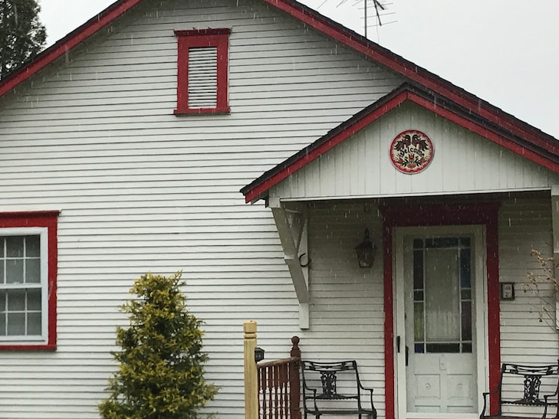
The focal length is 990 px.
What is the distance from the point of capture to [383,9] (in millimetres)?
15191

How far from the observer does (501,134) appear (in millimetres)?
8985

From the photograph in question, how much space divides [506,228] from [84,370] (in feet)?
16.8

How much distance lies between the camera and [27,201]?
11930 millimetres

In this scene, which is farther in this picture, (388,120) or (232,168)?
(232,168)

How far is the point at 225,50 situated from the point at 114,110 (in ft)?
5.03

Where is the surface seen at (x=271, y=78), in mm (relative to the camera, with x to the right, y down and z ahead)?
(-91, -1521, 11537)

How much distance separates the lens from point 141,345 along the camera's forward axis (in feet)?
34.3

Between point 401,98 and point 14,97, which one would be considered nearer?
point 401,98

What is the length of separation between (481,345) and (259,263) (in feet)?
8.61

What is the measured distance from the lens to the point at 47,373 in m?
11.7

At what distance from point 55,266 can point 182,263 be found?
5.23 feet

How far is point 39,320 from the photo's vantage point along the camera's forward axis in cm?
1187

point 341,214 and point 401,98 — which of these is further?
point 341,214

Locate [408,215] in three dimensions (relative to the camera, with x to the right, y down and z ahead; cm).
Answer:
(140, 7, 1077)

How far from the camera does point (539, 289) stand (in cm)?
1046

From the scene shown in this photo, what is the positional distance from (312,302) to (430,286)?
51.8 inches

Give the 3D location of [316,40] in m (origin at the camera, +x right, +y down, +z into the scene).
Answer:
(0.42, -1.94, 11.48)

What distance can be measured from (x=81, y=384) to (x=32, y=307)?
3.73 ft

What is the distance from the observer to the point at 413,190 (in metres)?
9.33

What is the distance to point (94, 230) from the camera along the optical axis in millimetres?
11761
